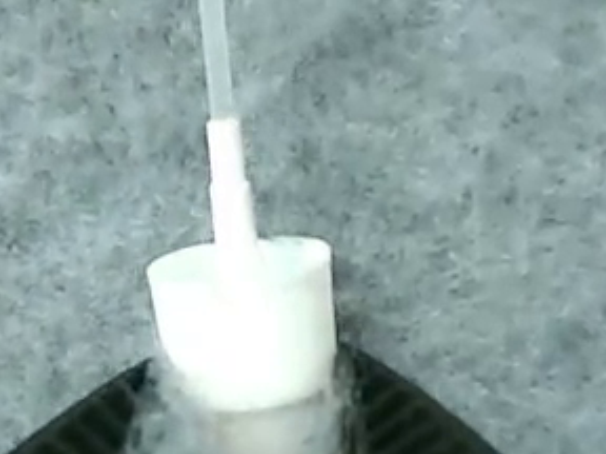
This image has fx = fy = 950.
Prompt: i need the depth for pixel [190, 335]
A) 112 mm
B) 234 mm
C) 486 mm
D) 54 mm
Response: A)

Prompt: Please report the distance between the lens and pixel [198, 438].
A) 166 mm
B) 342 mm
C) 116 mm
D) 238 mm
Response: C)

Prompt: How far off is pixel [344, 375] from whoever took this picture?
A) 198 mm
B) 122 mm
C) 322 mm
D) 75 mm
Response: B)

Prompt: Taking 200 mm as the threshold, is pixel [253, 408] beyond it from the camera?
A) Yes
B) No
Response: B)

Prompt: how far is it pixel [30, 253] to pixel [253, 408]
A) 85 mm
B) 174 mm
C) 41 mm
Response: C)

